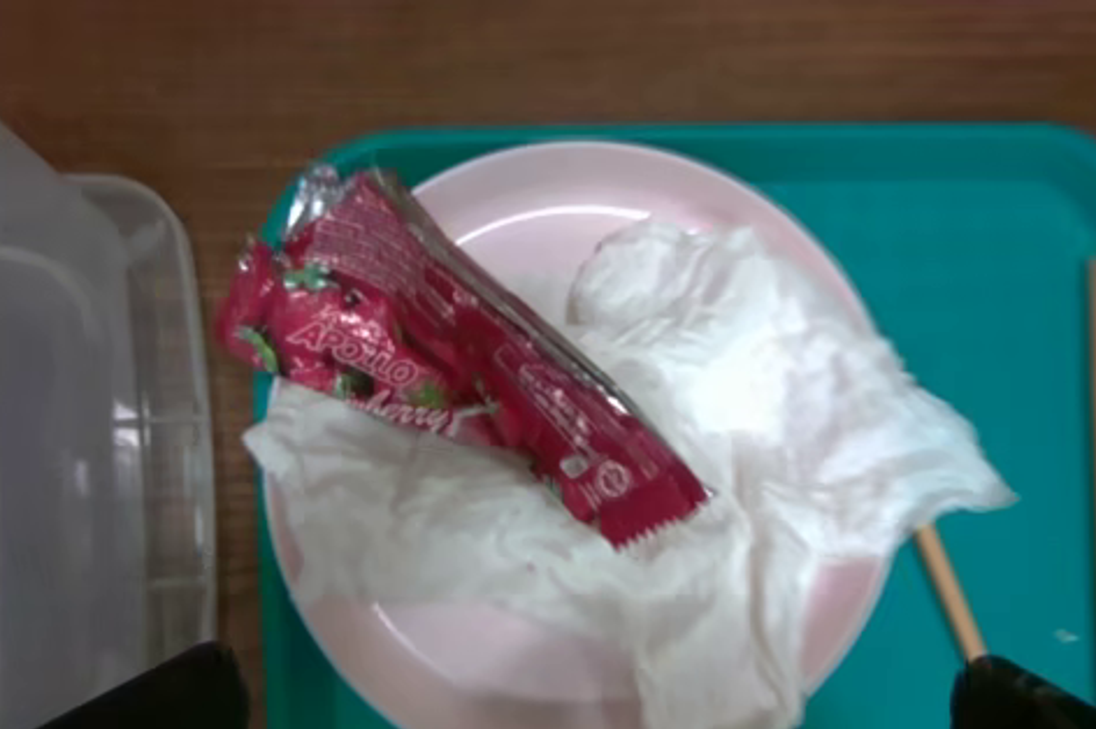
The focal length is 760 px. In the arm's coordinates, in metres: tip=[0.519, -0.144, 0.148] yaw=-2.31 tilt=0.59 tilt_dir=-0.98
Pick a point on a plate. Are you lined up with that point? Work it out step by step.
Plate: pixel (512, 693)
Going straight down, the gripper lands at: (533, 589)
Offset right in the picture ≈ -0.004 m
Offset up in the picture ≈ -0.032 m
Picture right, in the arm's axes = (cos(yaw), sin(yaw)) = (cos(-2.31), sin(-2.31)) = (-0.674, -0.739)
Picture up, in the arm's axes = (-sin(yaw), cos(yaw)) = (0.739, -0.674)
Move = offset right × picture right + offset up × picture up = -0.004 × (-0.674, -0.739) + (-0.032) × (0.739, -0.674) = (-0.021, 0.025) m
Goal = tip + move = (0.519, -0.144) + (-0.021, 0.025) = (0.498, -0.119) m
Distance to move = √((-0.021)² + 0.025²) = 0.033 m
Lined up (within 0.02 m)? 0.033 ≥ 0.02, so no
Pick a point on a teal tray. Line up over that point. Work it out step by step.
Teal tray: pixel (960, 212)
Going straight down, the gripper lands at: (533, 589)
Offset right in the picture ≈ 0.145 m
Offset up in the picture ≈ 0.126 m
Picture right, in the arm's axes = (cos(yaw), sin(yaw)) = (cos(-2.31), sin(-2.31)) = (-0.674, -0.739)
Picture up, in the arm's axes = (-sin(yaw), cos(yaw)) = (0.739, -0.674)
Move = offset right × picture right + offset up × picture up = 0.145 × (-0.674, -0.739) + 0.126 × (0.739, -0.674) = (-0.005, -0.192) m
Goal = tip + move = (0.519, -0.144) + (-0.005, -0.192) = (0.514, -0.336) m
Distance to move = √((-0.005)² + (-0.192)²) = 0.192 m
Already lined up (within 0.02 m)? 0.192 ≥ 0.02, so no
